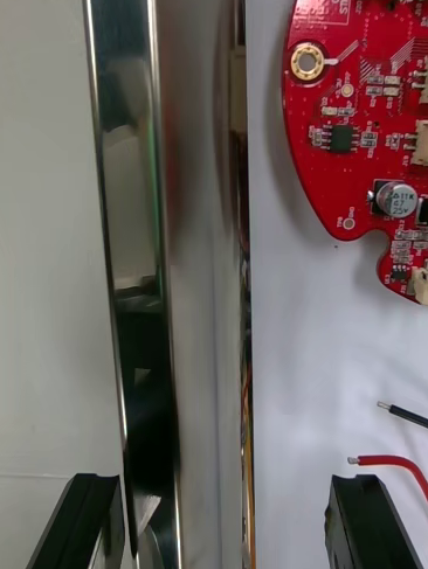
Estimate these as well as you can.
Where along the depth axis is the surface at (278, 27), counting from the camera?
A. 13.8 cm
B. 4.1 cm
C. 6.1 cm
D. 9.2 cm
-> D
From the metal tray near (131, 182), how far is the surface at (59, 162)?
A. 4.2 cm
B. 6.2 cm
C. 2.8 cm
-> A
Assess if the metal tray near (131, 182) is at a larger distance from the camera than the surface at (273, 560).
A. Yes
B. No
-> B
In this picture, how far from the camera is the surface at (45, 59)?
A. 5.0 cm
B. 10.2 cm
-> B
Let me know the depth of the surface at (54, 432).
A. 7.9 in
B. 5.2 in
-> B
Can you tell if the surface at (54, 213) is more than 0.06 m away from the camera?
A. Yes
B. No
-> A
